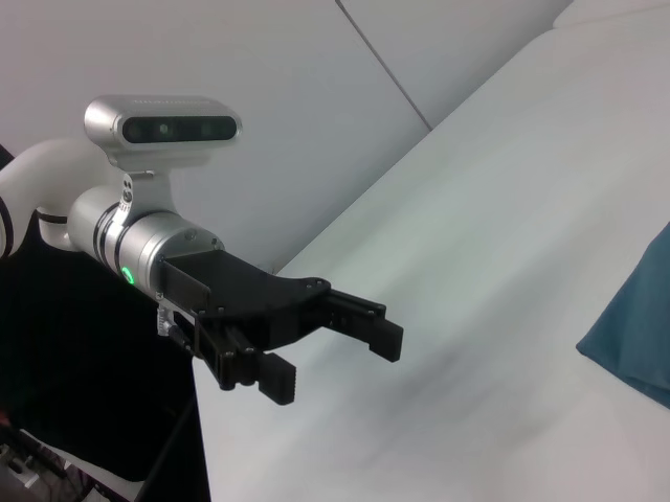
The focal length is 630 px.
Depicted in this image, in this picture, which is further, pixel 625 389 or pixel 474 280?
pixel 474 280

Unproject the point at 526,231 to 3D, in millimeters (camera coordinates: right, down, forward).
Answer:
(133, -16, 459)

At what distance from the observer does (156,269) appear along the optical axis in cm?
34.8

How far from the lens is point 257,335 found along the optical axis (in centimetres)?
30.2

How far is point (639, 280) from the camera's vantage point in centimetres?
33.6

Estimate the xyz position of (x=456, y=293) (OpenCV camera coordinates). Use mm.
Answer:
(84, 29, 459)

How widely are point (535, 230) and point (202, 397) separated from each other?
371 millimetres

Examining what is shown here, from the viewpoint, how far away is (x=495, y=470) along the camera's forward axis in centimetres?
30.9

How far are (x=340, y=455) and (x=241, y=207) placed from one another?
0.452 meters

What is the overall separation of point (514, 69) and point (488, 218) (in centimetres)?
31.8

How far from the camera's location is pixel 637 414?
0.916 feet

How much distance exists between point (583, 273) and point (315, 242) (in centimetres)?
43.2

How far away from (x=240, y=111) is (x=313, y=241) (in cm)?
17.9

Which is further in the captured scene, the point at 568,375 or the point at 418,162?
the point at 418,162

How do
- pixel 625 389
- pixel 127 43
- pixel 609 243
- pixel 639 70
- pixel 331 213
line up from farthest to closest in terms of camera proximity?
pixel 331 213 → pixel 127 43 → pixel 639 70 → pixel 609 243 → pixel 625 389

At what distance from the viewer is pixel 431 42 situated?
80.1 cm

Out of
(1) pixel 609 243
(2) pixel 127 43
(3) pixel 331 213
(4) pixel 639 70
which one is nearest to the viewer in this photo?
(1) pixel 609 243

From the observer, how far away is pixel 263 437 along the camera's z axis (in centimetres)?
48.8

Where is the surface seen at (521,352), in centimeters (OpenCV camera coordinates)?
(10.2, 5.6, 36.1)

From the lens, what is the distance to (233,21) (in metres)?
0.736

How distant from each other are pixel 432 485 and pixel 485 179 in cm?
32.1

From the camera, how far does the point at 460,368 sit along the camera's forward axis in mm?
388

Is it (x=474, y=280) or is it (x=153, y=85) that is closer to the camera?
(x=474, y=280)
